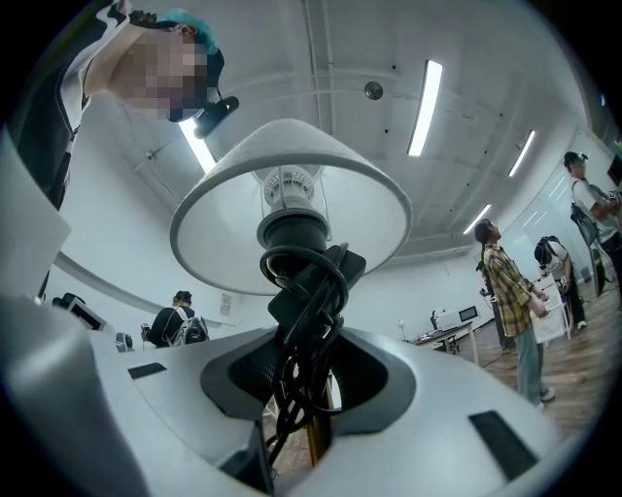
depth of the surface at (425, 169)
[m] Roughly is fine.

2.47m

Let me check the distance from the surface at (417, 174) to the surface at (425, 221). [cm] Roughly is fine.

204cm

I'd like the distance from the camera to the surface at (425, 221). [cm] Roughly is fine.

395cm

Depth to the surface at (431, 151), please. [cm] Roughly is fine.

212cm

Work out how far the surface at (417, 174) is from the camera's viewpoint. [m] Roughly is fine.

2.58m

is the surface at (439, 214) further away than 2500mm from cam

yes

